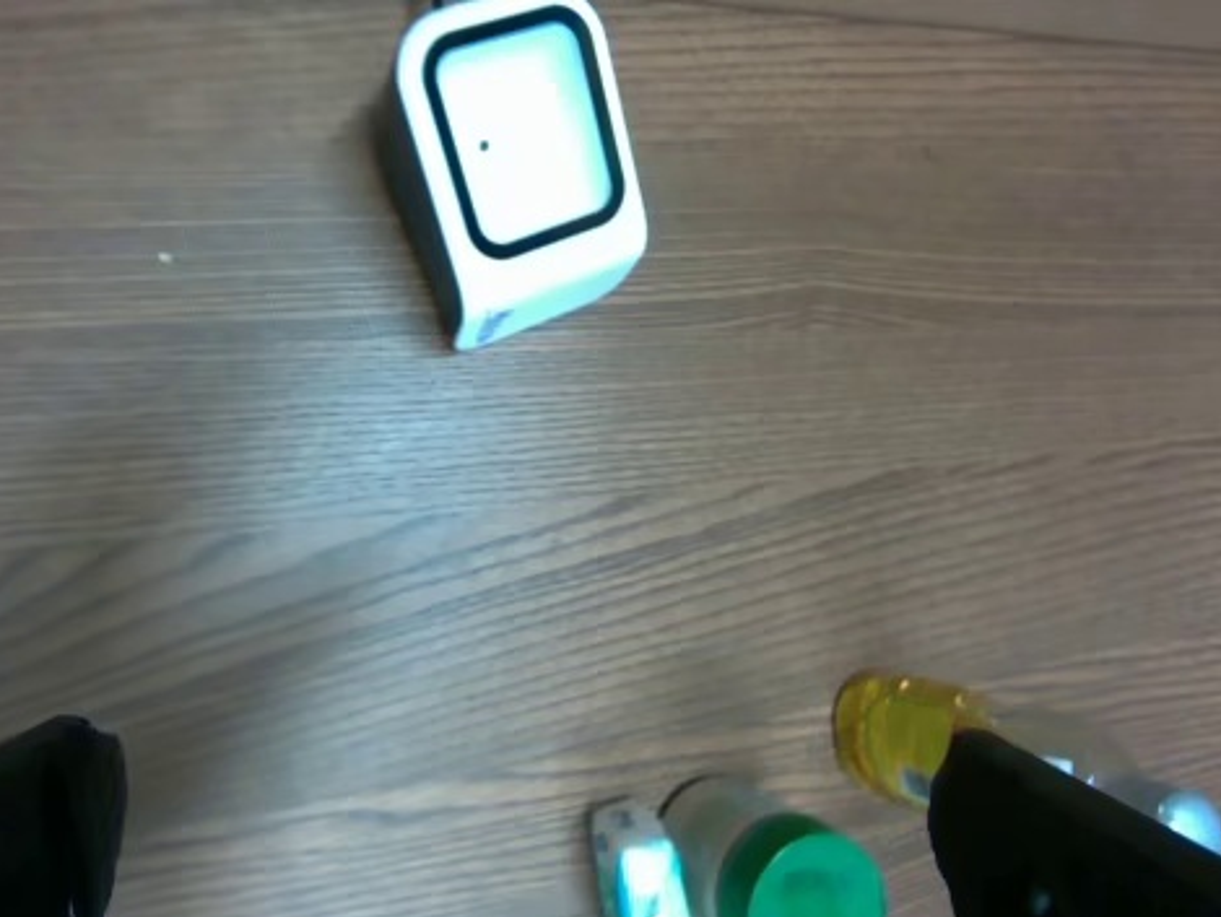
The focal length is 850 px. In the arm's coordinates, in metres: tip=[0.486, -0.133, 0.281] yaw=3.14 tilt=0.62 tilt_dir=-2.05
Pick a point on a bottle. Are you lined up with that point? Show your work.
Bottle: pixel (783, 879)
Spot straight below the gripper: (306, 600)
Offset right in the picture: about 0.179 m
Offset up in the picture: about -0.107 m
Picture right, in the arm's axes = (cos(yaw), sin(yaw)) = (cos(3.14), sin(3.14)) = (-1.000, 0.002)
Picture up, in the arm's axes = (-sin(yaw), cos(yaw)) = (-0.002, -1.000)
Move = offset right * picture right + offset up * picture up = 0.179 * (-1.000, 0.002) + (-0.107) * (-0.002, -1.000) = (-0.179, 0.107) m
Goal = tip + move = (0.486, -0.133) + (-0.179, 0.107) = (0.307, -0.026) m
Length of the move = sqrt((-0.179)^2 + 0.107^2) = 0.209 m
Lined up (within 0.02 m)? 0.209 >= 0.02, so no
